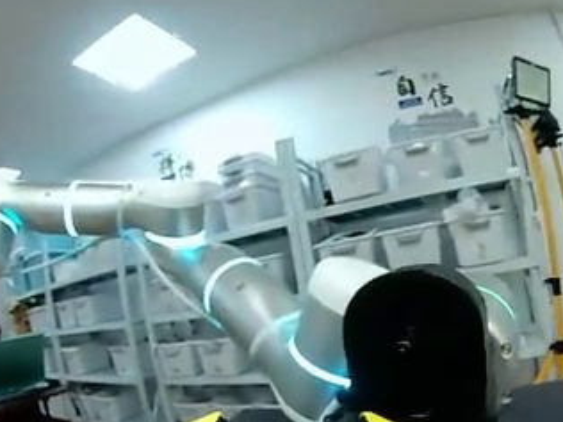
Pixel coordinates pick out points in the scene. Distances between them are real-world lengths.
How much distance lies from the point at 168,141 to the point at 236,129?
0.671 metres

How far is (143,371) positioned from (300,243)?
134.7cm

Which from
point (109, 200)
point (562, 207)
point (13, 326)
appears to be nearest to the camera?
point (109, 200)

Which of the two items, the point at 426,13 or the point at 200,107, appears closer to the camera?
the point at 426,13

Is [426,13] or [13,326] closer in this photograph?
[426,13]

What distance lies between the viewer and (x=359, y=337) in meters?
0.163

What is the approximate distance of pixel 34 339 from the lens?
1.141 metres

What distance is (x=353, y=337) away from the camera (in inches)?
6.47

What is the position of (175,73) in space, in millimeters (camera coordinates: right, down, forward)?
(-768, -1037, 2573)

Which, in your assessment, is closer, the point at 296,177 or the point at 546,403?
the point at 546,403

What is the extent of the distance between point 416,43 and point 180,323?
244.8cm

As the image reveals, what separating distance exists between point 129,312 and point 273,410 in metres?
1.837

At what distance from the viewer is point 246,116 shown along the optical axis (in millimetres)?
2754

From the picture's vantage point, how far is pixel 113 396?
7.558 ft

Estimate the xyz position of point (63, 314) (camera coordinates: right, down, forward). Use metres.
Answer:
(-1.768, 0.738, 2.572)

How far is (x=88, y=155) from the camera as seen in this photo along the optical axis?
345.1 centimetres

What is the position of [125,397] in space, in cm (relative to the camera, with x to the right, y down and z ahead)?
(-115.9, 129.6, 230.7)

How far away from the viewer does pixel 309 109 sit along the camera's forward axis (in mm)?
2543

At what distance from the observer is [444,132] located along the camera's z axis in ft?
6.969

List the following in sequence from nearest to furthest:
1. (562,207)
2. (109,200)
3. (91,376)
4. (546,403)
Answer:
1. (546,403)
2. (109,200)
3. (562,207)
4. (91,376)

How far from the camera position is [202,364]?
1.968m

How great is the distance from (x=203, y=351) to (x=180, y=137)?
178.7 centimetres

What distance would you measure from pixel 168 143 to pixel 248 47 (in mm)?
1105
